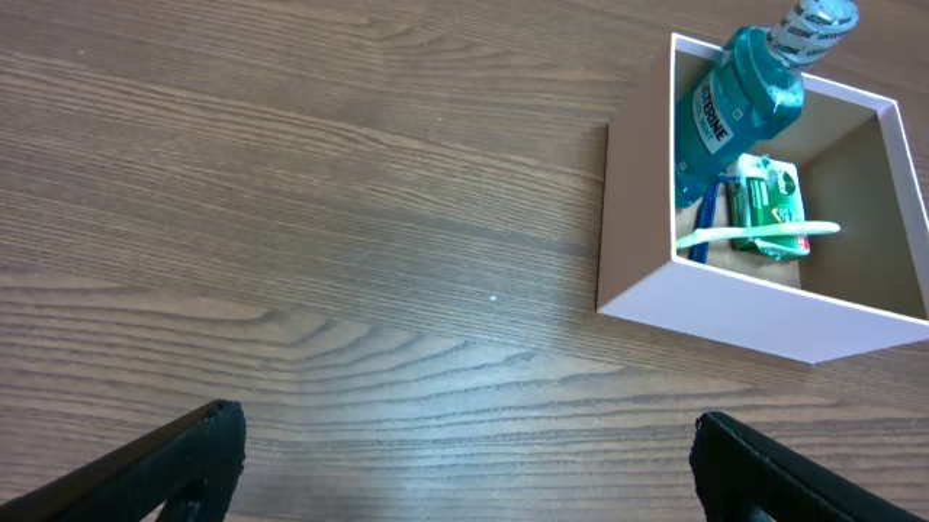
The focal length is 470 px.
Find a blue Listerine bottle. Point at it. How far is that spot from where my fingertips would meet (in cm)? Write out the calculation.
Where the fingertips would meet: at (460, 428), depth ≈ 9.5 cm
Blue Listerine bottle: at (743, 103), depth ≈ 29.9 cm
Forward = object depth - fingertip depth = 29.9 - 9.5 = 20.4 cm
Right of the fingertips ≈ 17.9 cm
Down from the fingertips ≈ -13.5 cm
Straight-line distance = √(forward² + right² + down²) = √(20.4² + 17.9² + (-13.5)²) = 30.3 cm
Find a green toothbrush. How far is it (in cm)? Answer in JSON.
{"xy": [804, 226], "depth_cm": 37.0}
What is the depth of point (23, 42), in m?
0.35
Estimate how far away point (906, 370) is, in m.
0.38
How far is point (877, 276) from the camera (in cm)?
33.1
